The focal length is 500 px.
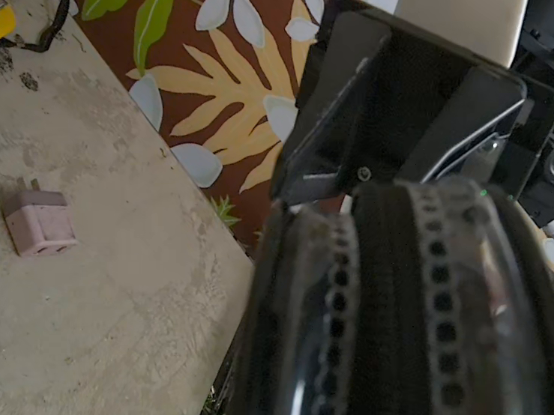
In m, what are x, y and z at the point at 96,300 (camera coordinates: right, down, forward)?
(-0.154, 0.079, 0.489)

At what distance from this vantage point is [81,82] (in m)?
0.621

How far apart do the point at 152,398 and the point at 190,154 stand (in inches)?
14.91

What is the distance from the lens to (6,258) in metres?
0.440

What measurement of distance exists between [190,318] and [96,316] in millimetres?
121

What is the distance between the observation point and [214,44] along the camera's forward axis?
0.709 meters

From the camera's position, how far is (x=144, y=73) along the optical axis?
751 millimetres

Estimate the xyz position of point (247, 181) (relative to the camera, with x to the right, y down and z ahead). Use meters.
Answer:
(-0.035, -0.034, 0.774)

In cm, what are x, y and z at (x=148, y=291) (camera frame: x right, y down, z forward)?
(-12.4, 8.2, 55.0)

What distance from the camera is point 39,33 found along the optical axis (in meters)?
0.601

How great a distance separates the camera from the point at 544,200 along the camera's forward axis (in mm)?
274

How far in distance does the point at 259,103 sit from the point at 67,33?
0.762ft

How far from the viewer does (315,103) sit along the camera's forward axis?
0.159m

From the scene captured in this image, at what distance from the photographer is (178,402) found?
50.7 centimetres

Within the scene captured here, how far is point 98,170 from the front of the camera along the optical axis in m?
0.575

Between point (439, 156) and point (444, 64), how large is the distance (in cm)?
5.0
